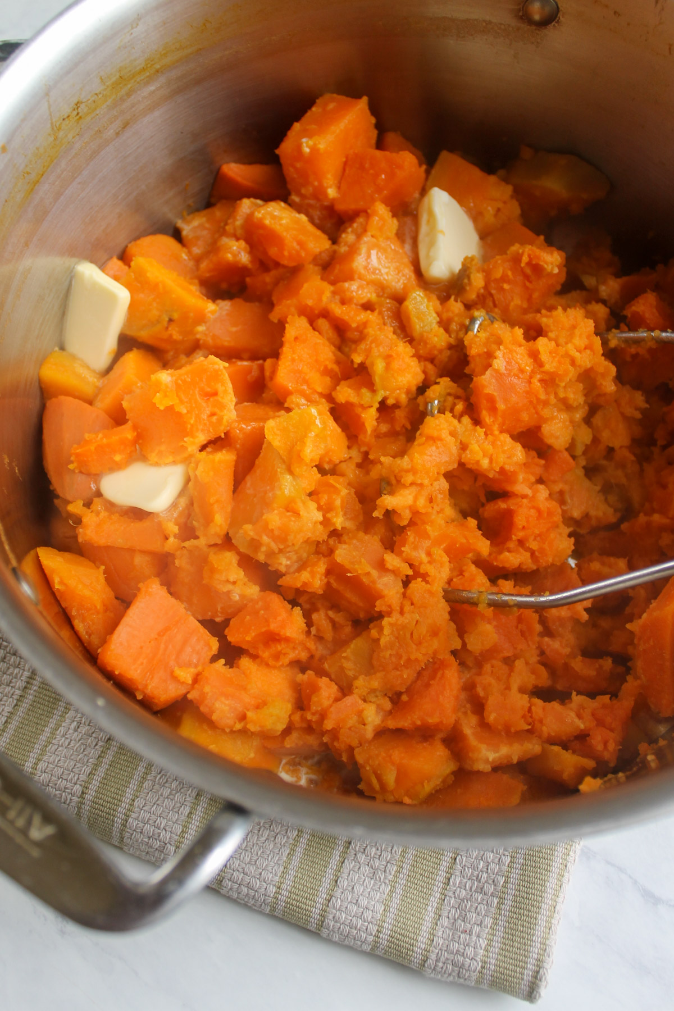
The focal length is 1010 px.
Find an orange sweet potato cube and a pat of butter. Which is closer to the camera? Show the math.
Orange sweet potato cube: at (156, 648), depth ≈ 26.7 cm
Pat of butter: at (94, 315), depth ≈ 29.4 cm
Comparison: 26.7 < 29.4
Closer: orange sweet potato cube
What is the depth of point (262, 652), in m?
0.275
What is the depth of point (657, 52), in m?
0.282
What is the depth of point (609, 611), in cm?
30.0
